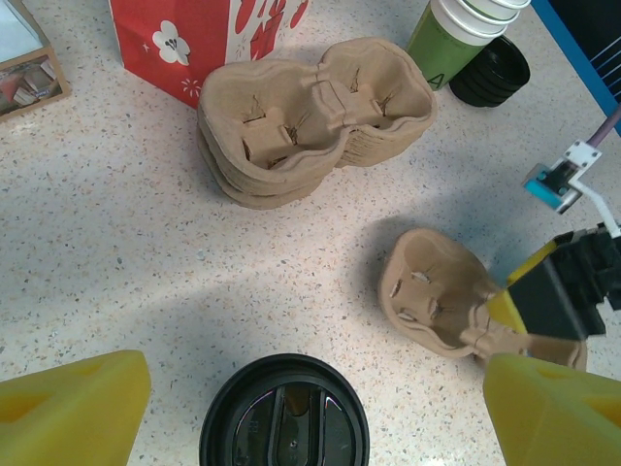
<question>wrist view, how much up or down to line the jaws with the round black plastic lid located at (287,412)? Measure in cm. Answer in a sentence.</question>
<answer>Moving 9.5 cm down aligns it.</answer>
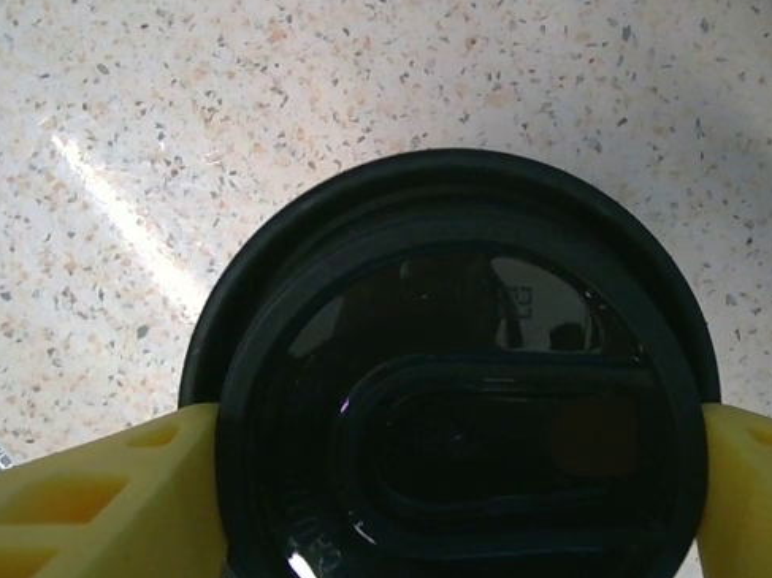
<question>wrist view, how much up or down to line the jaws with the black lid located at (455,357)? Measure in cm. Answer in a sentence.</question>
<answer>Moving 1.4 cm up aligns it.</answer>
